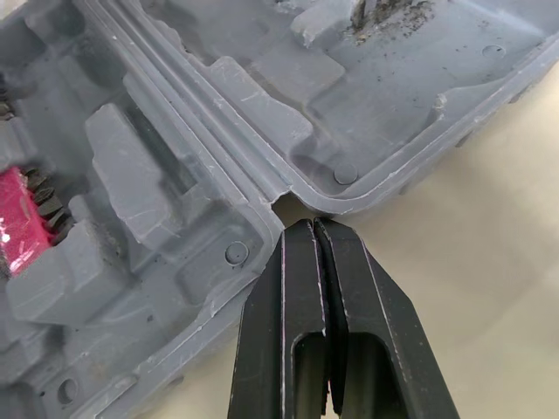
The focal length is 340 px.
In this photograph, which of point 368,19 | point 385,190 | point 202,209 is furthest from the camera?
point 368,19

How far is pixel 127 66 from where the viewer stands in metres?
0.14

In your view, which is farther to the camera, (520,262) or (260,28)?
(260,28)

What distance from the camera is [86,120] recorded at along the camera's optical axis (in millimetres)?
150

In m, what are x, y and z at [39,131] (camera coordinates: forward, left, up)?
(0.152, 0.106, 0.035)

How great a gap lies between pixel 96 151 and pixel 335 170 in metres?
0.09

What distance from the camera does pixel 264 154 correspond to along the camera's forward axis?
0.11 meters

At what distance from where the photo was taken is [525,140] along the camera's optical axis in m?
0.11

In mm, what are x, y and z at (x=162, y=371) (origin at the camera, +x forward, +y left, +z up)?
(89, 30, -43)

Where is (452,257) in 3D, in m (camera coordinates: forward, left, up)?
(0.104, -0.053, -0.015)

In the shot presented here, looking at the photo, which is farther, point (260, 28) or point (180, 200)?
point (260, 28)

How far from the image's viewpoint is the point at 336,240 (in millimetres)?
81

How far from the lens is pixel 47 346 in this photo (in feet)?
0.38

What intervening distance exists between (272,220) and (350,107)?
5.4cm

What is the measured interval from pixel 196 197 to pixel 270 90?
5.1cm

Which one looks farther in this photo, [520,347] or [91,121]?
[91,121]

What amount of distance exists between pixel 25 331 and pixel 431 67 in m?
0.17

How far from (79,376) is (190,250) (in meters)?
0.06

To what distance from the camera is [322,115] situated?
121mm

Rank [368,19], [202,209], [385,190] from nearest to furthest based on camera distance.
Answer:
[385,190], [202,209], [368,19]

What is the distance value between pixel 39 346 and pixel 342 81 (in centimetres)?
14.0

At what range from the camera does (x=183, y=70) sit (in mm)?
130

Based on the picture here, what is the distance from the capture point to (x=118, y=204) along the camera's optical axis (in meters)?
0.12
